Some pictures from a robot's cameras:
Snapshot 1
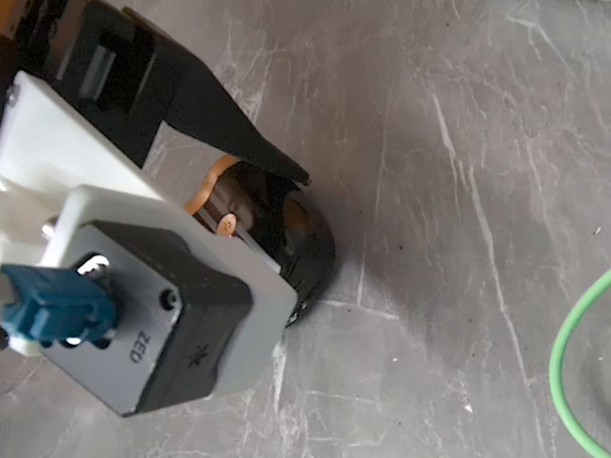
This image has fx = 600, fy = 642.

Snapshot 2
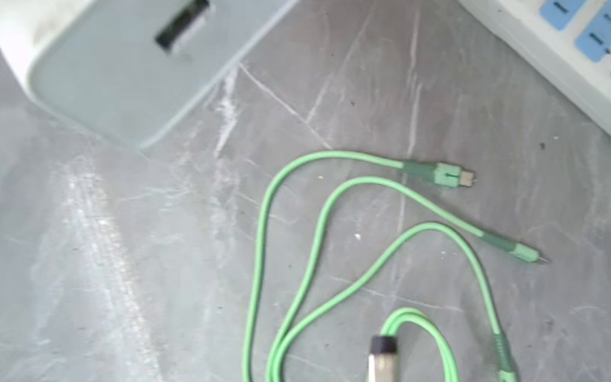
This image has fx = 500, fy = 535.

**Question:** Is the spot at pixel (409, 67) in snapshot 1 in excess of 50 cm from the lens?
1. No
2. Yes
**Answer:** 1

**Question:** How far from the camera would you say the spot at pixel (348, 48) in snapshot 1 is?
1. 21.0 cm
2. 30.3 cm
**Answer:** 2

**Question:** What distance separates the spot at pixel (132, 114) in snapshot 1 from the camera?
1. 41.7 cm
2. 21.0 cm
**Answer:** 2

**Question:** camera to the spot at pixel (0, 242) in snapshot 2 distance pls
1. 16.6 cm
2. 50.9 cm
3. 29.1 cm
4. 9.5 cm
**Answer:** 3

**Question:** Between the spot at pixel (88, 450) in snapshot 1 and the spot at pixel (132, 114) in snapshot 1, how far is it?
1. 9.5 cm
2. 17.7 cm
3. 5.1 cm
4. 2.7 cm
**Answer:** 2

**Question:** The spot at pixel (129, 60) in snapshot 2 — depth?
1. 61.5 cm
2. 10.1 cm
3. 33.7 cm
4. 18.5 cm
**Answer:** 2

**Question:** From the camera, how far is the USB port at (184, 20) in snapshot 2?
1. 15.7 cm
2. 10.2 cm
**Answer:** 2

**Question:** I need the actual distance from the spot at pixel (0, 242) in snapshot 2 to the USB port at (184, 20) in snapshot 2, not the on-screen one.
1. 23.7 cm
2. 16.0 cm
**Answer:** 1

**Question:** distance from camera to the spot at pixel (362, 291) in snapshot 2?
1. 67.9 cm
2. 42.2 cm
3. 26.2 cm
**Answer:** 3

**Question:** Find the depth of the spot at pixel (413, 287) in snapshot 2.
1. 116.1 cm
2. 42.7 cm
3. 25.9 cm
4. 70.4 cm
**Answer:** 3

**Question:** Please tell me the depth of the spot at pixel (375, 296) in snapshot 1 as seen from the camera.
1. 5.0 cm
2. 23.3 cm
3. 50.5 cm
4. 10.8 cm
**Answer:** 2

